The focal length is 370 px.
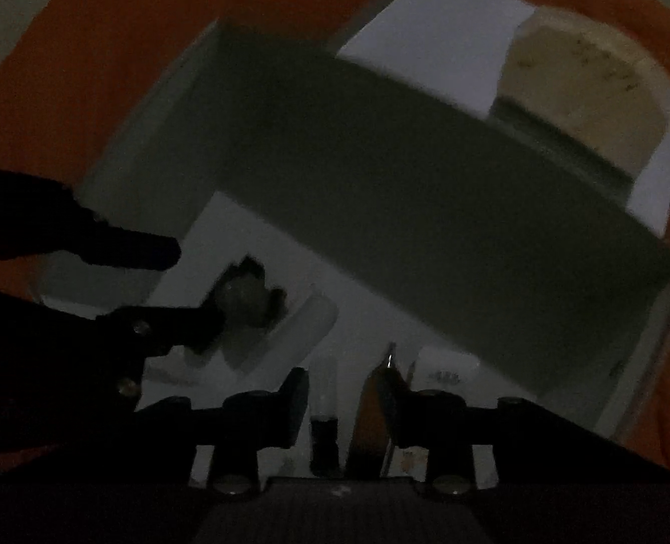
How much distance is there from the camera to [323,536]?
0.137 ft

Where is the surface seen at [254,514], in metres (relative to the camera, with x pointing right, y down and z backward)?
(-0.013, 0.036, -0.046)

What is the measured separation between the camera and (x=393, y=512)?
0.153ft

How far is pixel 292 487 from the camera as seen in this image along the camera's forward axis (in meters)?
0.053

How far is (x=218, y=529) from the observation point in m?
0.042

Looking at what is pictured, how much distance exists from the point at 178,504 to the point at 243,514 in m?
0.011

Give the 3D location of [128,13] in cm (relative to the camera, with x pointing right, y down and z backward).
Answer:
(-28.8, -36.3, -35.9)

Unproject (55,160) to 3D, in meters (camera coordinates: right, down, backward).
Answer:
(-0.302, -0.125, -0.303)

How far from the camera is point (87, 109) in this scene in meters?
0.312

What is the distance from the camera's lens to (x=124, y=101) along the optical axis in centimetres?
30.8

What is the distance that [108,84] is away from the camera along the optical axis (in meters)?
0.316

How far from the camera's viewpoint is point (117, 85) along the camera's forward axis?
0.312 meters

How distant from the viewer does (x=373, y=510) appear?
4.7 centimetres

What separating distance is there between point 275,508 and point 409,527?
0.020 metres
